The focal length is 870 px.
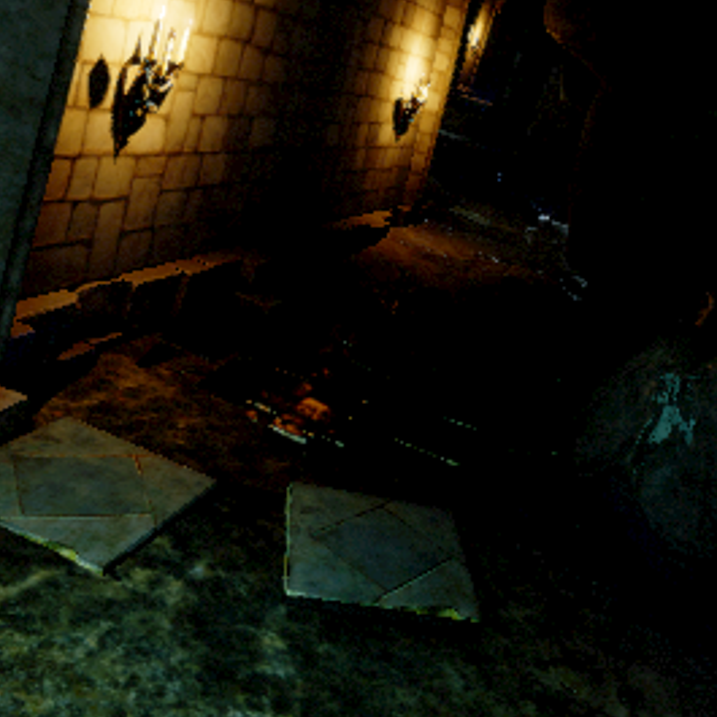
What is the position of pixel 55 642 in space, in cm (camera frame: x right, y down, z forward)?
(-124, 114, 430)

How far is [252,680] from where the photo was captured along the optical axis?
4.42 meters

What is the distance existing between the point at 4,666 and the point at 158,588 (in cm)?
83

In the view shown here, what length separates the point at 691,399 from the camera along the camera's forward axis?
226 inches

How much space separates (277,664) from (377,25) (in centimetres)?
792

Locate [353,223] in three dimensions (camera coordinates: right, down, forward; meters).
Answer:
(-0.02, -1.85, 11.36)

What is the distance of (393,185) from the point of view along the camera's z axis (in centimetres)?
1300

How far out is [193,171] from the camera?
7.65m

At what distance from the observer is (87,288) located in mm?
6801

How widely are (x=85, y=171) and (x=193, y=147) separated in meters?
1.35

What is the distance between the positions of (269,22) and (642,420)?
193 inches

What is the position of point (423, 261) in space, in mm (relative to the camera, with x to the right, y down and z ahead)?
(965, -1463, 12249)

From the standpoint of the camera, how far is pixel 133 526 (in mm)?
5151

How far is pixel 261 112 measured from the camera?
27.4ft

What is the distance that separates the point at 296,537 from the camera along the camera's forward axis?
5.42 m

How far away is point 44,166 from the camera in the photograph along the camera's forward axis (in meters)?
5.06
